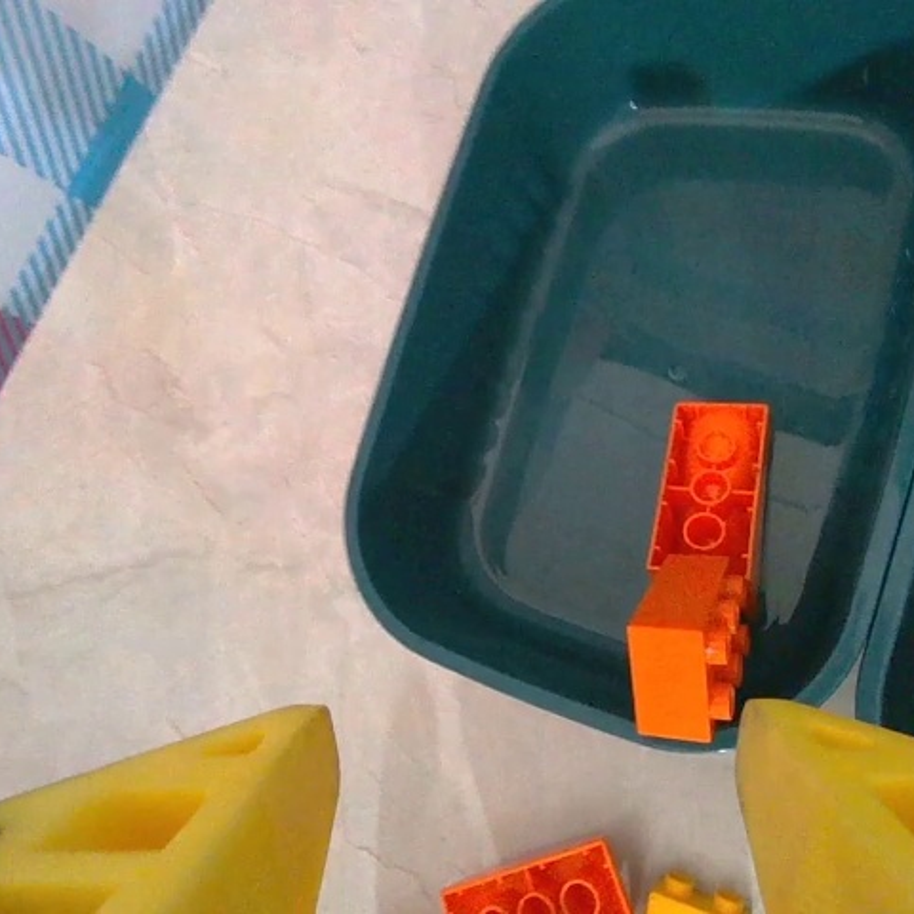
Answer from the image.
How far is the orange plate @ x=541, y=882 from the end effector fingertips? Roughly is fine.
=> Around 19 cm to the orange plate @ x=541, y=882.
